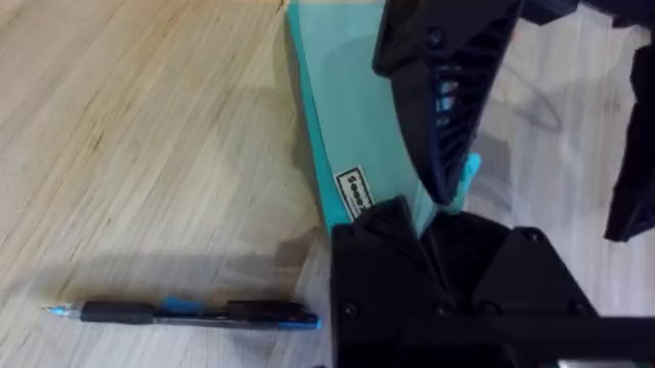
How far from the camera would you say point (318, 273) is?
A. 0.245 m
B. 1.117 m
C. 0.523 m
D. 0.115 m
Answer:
A
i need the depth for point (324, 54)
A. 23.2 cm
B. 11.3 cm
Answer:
A
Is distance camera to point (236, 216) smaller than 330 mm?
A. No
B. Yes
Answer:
B
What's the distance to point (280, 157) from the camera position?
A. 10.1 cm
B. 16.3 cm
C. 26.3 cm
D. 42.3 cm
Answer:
C
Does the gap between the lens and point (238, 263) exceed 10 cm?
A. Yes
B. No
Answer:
A
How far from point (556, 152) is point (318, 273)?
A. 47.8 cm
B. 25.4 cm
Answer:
B
